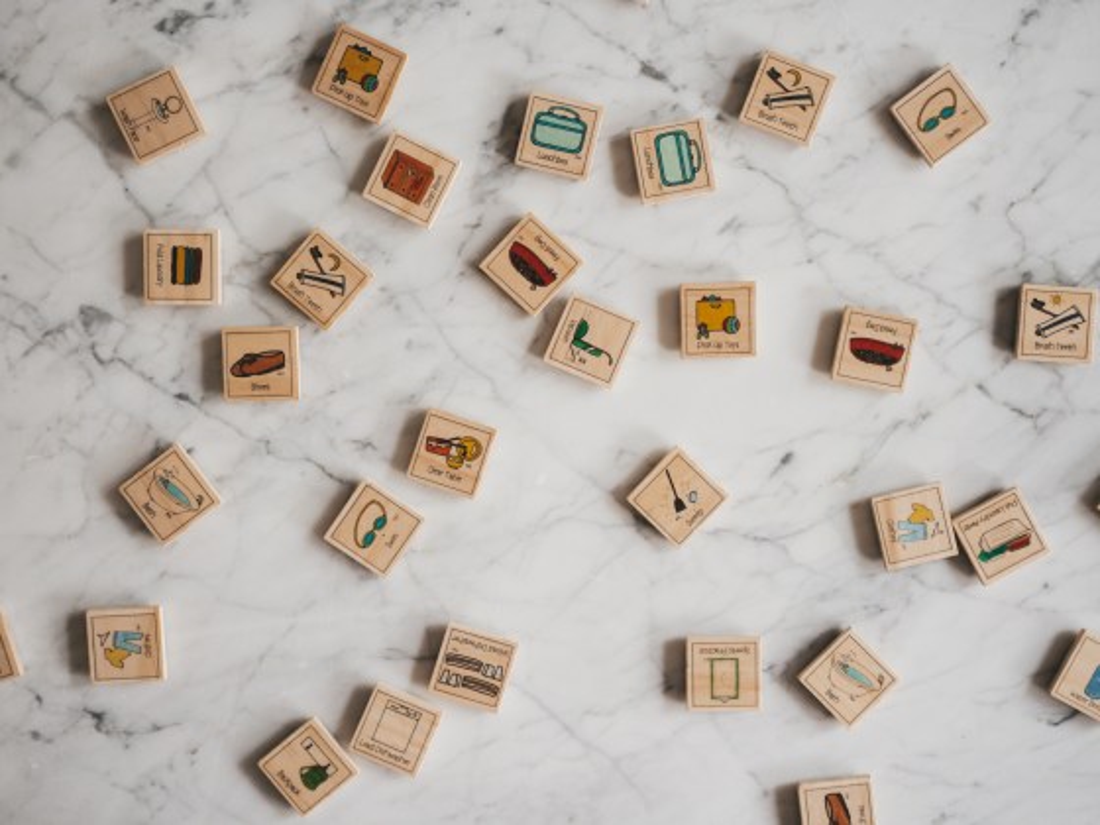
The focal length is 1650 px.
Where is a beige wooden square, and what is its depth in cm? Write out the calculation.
Location: (847, 678)
Edges: (808, 666), (888, 690)
Span in the image = √((888 − 808)² + (690 − 666)²) = 84 px
Actual span ≈ 3.0 cm
Distance = focal length × actual span / span in the image = 1650 × 3.0 / 84 = 58.9 cm
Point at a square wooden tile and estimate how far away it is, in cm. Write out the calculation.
Location: (531, 264)
Edges: (501, 287), (560, 238)
Span in the image = √((560 − 501)² + (287 − 238)²) = 77 px
Actual span ≈ 2.7 cm
Distance = focal length × actual span / span in the image = 1650 × 2.7 / 77 = 57.9 cm
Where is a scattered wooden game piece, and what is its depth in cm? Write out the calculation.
Location: (939, 114)
Edges: (914, 142), (967, 89)
Span in the image = √((967 − 914)² + (142 − 89)²) = 75 px
Actual span ≈ 2.6 cm
Distance = focal length × actual span / span in the image = 1650 × 2.6 / 75 = 57.2 cm
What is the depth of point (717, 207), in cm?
57.7
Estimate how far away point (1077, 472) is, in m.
0.587
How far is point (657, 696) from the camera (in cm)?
58.6
